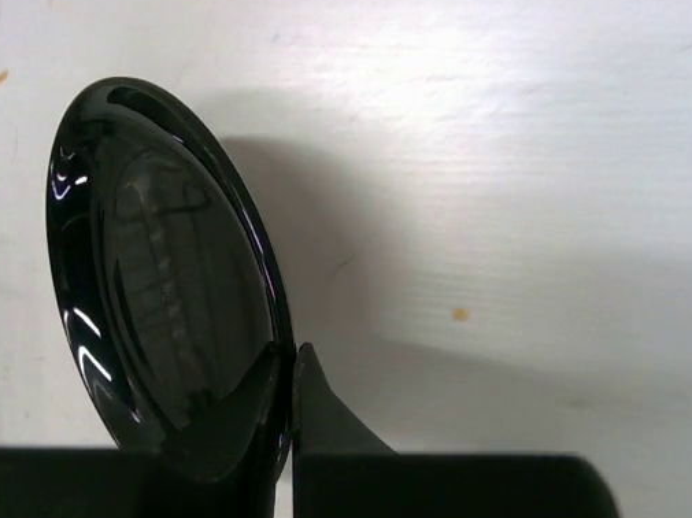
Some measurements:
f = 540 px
Query: Which is farther from the spot the photo was taken from, point column 111, row 43 or point column 244, row 383?
Result: Point column 111, row 43.
Query: How far away from the viewer does point column 187, row 258 sit?
Result: 162 mm.
Query: Quick one: point column 18, row 285 nearer the lens than point column 654, row 229? Answer yes or no.
Result: No.
